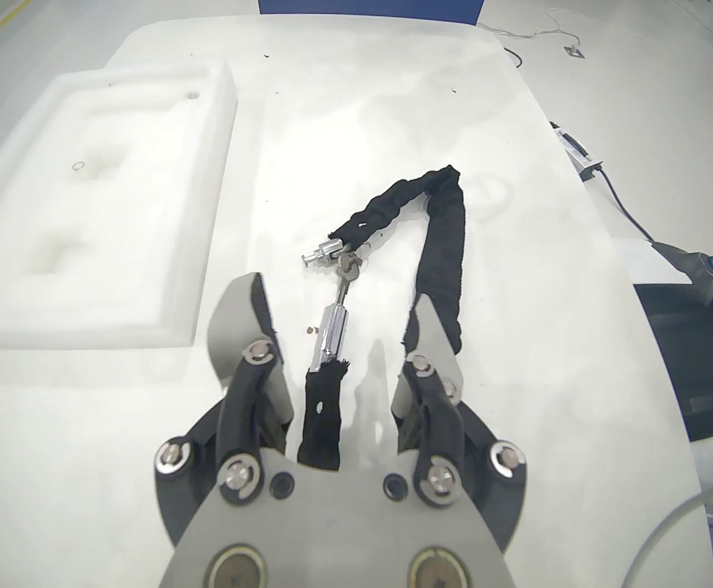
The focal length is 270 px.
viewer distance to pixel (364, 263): 0.226 m
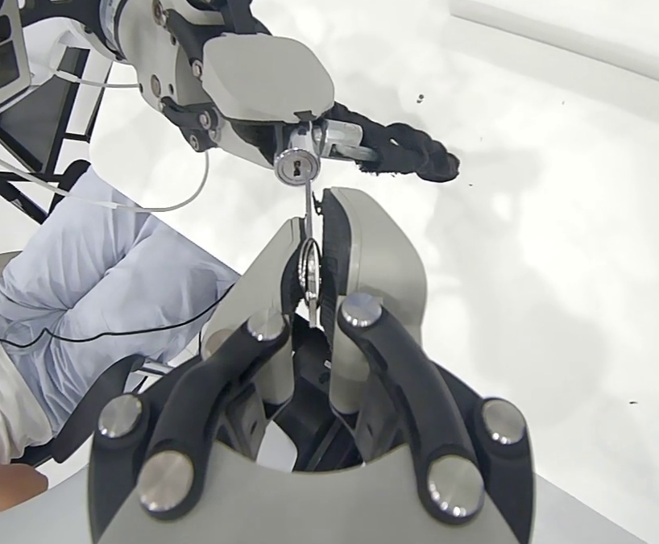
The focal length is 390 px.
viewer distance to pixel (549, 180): 0.361 m
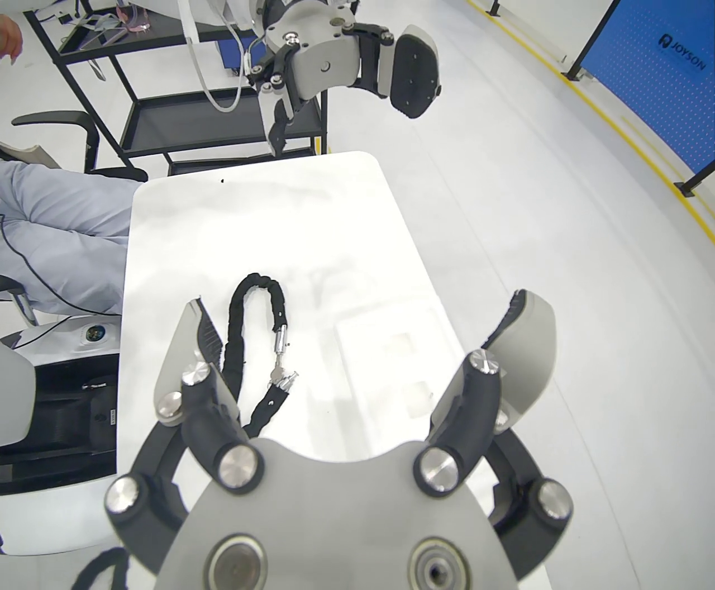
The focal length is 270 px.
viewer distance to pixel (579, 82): 2.111 m
